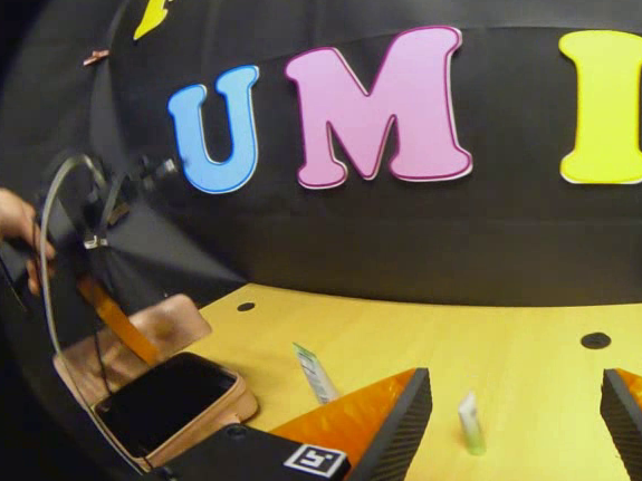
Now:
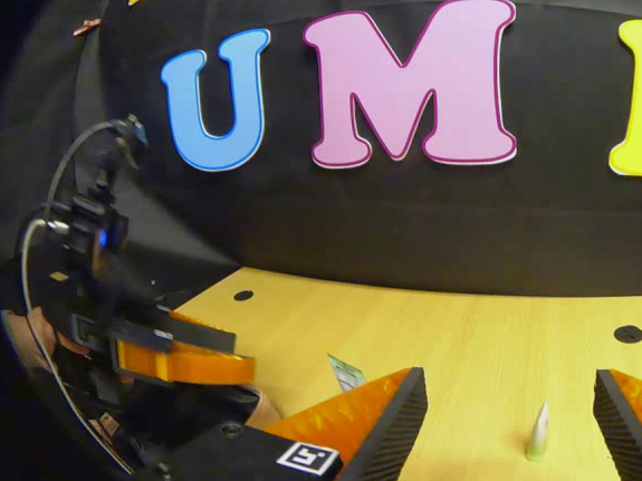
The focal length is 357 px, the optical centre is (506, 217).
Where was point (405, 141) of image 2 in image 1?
[374, 162]
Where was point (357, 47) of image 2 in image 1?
[329, 80]
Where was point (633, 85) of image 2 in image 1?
[578, 95]
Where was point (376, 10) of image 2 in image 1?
[343, 46]
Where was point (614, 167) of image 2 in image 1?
[567, 177]
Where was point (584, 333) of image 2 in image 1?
[551, 340]
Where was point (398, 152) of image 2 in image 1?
[368, 172]
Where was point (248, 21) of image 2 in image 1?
[239, 58]
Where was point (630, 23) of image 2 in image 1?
[571, 36]
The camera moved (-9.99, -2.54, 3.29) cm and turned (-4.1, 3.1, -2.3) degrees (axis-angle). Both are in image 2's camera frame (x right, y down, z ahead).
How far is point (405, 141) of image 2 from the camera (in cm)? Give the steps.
Match in image 1: (374, 162)
Lens distortion: too large to triangulate
Estimated depth ≈ 55.2 cm
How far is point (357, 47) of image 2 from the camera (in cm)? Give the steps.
Match in image 1: (329, 80)
Lens distortion: too large to triangulate
Estimated depth ≈ 48.4 cm
